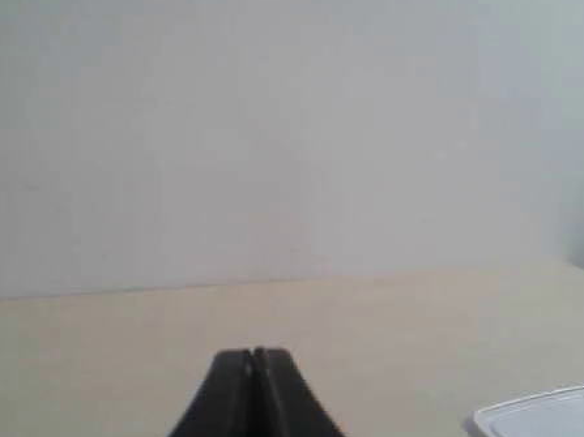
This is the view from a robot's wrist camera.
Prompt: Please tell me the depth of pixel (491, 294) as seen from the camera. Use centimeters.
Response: 91.5 centimeters

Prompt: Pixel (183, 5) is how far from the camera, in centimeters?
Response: 63.2 centimeters

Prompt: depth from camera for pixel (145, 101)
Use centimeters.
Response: 64.9 centimeters

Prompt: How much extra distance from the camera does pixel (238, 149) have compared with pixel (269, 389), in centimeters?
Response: 62.3 centimeters

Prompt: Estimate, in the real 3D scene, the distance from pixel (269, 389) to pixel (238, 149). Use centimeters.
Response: 63.5 centimeters

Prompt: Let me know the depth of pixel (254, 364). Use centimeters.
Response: 10.8 centimeters

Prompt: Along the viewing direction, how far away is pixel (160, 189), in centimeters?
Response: 69.4 centimeters

